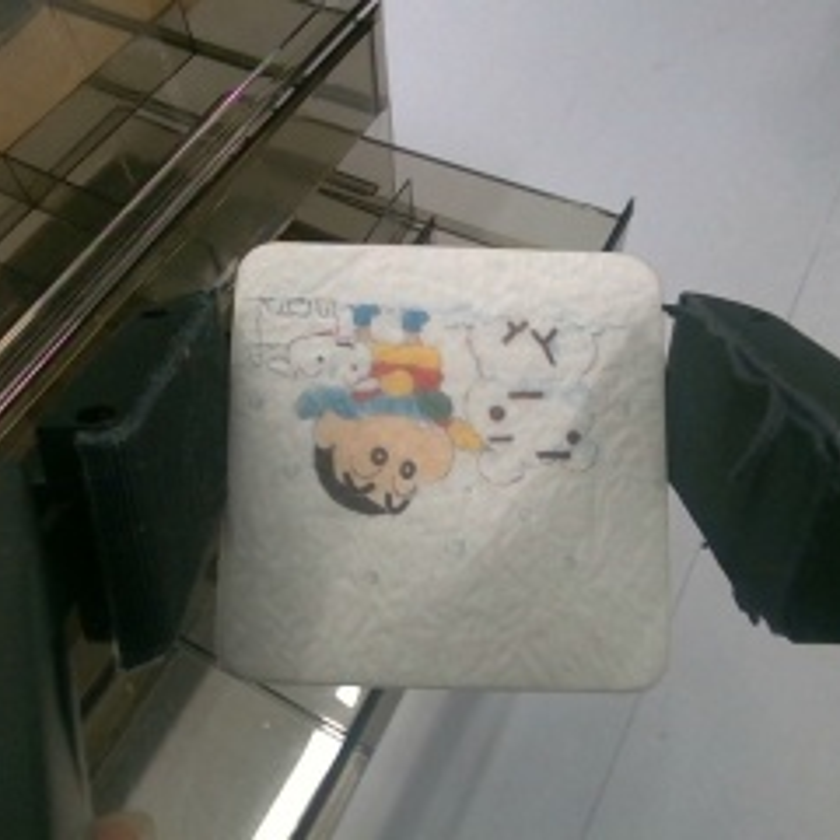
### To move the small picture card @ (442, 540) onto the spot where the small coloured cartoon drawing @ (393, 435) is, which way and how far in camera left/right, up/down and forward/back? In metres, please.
0.006 left, 0.012 up, 0.001 forward

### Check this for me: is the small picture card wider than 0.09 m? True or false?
False

